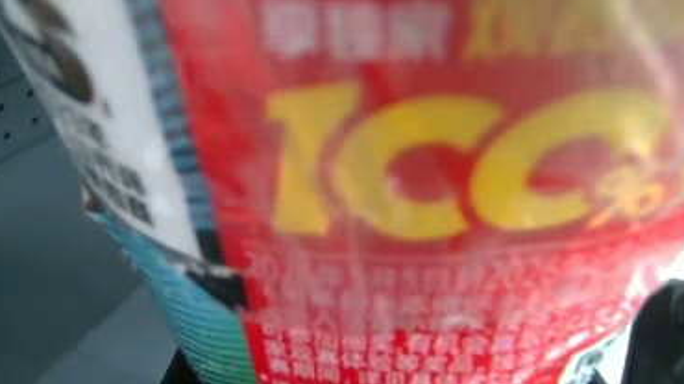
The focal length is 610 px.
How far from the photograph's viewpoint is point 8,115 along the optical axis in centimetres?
41.7

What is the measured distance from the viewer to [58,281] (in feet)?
1.20

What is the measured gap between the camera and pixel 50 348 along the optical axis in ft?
1.08

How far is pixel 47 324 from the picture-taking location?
342mm

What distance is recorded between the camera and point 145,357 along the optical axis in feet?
1.11

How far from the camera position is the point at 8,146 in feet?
1.40

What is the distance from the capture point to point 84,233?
39.9 cm

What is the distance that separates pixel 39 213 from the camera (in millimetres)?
402

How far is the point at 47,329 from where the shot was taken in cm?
33.9
